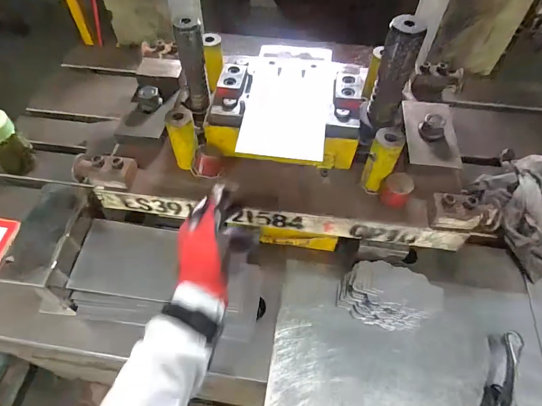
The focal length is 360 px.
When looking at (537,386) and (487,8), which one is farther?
(487,8)

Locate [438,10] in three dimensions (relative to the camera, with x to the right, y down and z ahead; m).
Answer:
(0.412, -0.474, 0.917)

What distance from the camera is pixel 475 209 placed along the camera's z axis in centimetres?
51.9

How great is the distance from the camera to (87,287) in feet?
1.811

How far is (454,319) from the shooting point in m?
0.595

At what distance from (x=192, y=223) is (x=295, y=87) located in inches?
11.56

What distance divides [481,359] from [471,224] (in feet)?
0.729

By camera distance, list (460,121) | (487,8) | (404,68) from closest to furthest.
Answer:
(404,68), (487,8), (460,121)

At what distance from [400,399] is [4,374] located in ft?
4.709

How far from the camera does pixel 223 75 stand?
1.888ft

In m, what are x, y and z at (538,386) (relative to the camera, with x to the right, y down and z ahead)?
(0.395, 0.273, 0.539)

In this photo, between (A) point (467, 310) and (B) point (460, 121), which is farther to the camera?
(B) point (460, 121)

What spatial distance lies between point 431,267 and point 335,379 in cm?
27.8

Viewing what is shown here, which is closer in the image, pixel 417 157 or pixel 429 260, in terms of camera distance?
pixel 417 157

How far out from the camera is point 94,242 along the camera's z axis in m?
0.577

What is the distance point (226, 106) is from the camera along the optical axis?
1.801ft

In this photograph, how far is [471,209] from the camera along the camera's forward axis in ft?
1.712

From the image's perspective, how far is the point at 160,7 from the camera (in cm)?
93.9

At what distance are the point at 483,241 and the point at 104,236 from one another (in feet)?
2.208

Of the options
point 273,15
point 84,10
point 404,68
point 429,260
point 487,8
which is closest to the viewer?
point 404,68

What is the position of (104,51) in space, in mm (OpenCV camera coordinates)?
(-545, -497, 1184)

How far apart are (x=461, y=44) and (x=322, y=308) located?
2.512ft

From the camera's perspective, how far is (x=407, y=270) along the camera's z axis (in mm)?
582
